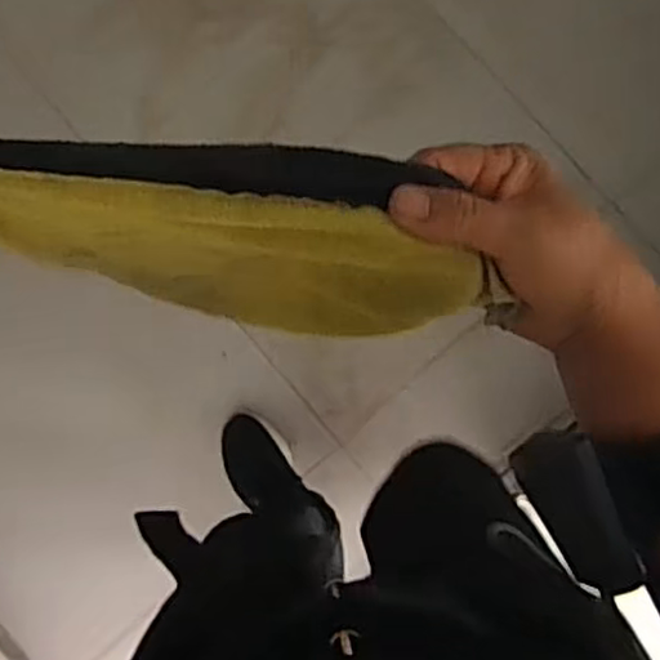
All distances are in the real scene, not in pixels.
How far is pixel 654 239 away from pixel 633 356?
3.900ft

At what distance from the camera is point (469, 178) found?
1.164ft

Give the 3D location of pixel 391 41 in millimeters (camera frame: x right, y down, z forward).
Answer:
(102, -482, 1301)

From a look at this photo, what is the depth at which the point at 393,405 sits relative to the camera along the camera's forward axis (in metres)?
1.318

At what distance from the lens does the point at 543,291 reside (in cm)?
35.1

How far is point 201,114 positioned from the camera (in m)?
1.267

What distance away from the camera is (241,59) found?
1.291 meters

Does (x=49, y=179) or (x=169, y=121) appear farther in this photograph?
(x=169, y=121)

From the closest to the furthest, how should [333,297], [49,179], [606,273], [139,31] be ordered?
[49,179]
[606,273]
[333,297]
[139,31]

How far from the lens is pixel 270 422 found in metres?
1.308

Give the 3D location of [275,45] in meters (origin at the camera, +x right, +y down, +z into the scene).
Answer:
(-0.093, -0.481, 1.304)

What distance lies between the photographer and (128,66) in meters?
1.260

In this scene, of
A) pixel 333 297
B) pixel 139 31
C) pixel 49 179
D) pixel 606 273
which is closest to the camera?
pixel 49 179

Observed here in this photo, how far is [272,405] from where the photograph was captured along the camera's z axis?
1.310 metres

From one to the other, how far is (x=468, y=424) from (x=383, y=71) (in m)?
0.593

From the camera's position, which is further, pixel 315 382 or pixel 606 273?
pixel 315 382

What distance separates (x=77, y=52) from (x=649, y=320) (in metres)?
1.168

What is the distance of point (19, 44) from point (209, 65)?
12.86 inches

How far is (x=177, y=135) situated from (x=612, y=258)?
101.0 centimetres

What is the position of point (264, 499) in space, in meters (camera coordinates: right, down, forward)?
(-0.104, 0.261, 1.264)

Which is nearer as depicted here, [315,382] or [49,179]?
[49,179]

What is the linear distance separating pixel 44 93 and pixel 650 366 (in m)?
1.189

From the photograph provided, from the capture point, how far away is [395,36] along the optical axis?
1300 mm
